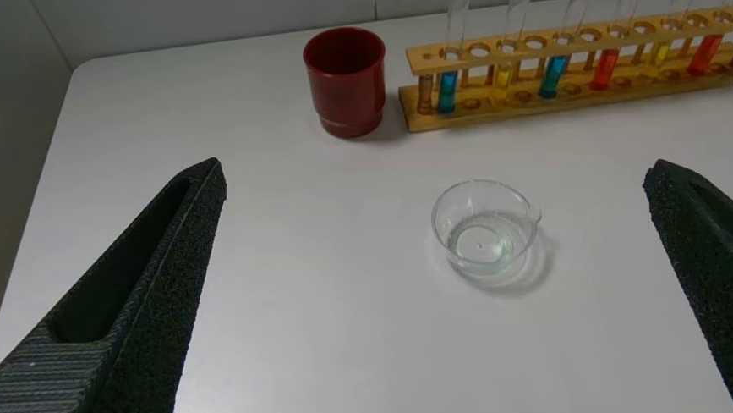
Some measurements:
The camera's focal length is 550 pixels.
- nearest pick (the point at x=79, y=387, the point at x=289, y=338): the point at x=79, y=387
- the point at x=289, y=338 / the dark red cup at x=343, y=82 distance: 9.3 inches
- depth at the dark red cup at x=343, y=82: 20.2 inches
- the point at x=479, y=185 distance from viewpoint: 20.7 inches
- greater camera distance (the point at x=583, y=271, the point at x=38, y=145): the point at x=38, y=145
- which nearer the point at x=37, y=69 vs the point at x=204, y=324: the point at x=204, y=324
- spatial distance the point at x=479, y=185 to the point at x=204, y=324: 11.0 inches
